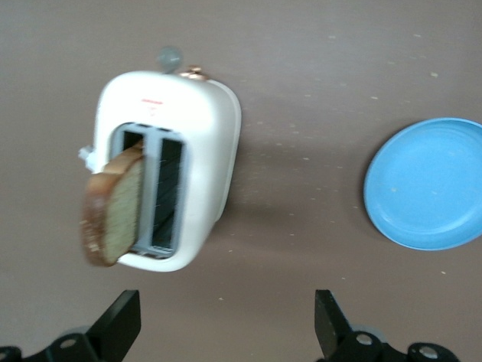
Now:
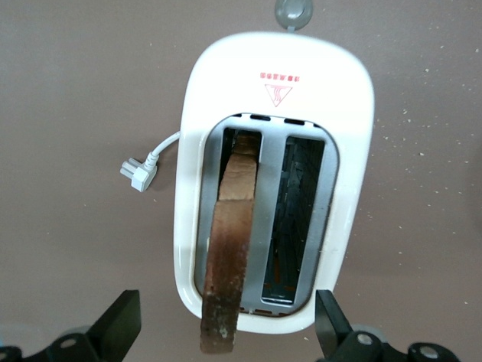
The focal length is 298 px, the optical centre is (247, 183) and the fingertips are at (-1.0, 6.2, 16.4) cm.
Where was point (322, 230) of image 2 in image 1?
[184, 201]
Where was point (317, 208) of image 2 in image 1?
[181, 186]
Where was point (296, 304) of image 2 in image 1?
[172, 251]
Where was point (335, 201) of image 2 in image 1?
[191, 182]
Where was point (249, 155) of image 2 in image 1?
[137, 149]
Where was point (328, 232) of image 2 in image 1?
[187, 202]
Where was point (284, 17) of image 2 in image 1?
[166, 61]
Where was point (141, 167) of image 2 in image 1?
[93, 153]
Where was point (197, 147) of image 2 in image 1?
[105, 142]
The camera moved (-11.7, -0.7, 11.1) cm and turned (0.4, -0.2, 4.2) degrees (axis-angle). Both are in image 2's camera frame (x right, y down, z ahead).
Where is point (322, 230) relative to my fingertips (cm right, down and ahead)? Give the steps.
In image 1: (184, 201)
Lens distortion: small
With the camera's turn undone = (184, 201) rotated by (-0.4, 0.2, -4.2) degrees = (187, 208)
Disparity in x = 187 - 322 = -135 px
Pixels from centre = 187 - 247 = -60 px
Depth = (focal length * move right - pixels from centre * move ahead) / disparity = (298 * (-11.7) - (-60) * 11.1) / (-135) = (-3486.6 - (-666)) / (-135) = -2820.6 / (-135) = 20.9 cm
Right of the camera = (x - centre x) * depth / focal length = (322 - 247) * 20.9 / 298 = 5.3 cm
Down from the camera = (y - centre y) * depth / focal length = (230 - 183) * 20.9 / 298 = 3.3 cm
From the fingertips = (right, down, depth) - fingertips = (5.3, 3.3, 20.9) - (-1.0, 6.2, 16.4) = (6.3, -2.9, 4.5) cm
If I closed now, would that point be between the fingertips? no
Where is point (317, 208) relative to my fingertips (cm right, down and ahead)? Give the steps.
In image 1: (181, 186)
Lens distortion: small
With the camera's turn undone = (181, 186) rotated by (-0.4, 0.2, -4.2) degrees = (183, 193)
Disparity in x = 183 - 317 = -134 px
Pixels from centre = 183 - 247 = -64 px
Depth = (focal length * move right - pixels from centre * move ahead) / disparity = (298 * (-11.7) - (-64) * 11.1) / (-134) = (-3486.6 - (-710.4)) / (-134) = -2776.2 / (-134) = 20.7 cm
Right of the camera = (x - centre x) * depth / focal length = (317 - 247) * 20.7 / 298 = 4.9 cm
Down from the camera = (y - centre y) * depth / focal length = (208 - 183) * 20.7 / 298 = 1.7 cm
From the fingertips = (right, down, depth) - fingertips = (4.9, 1.7, 20.7) - (-1.0, 6.2, 16.4) = (5.9, -4.5, 4.3) cm
If I closed now, would that point be between the fingertips? no
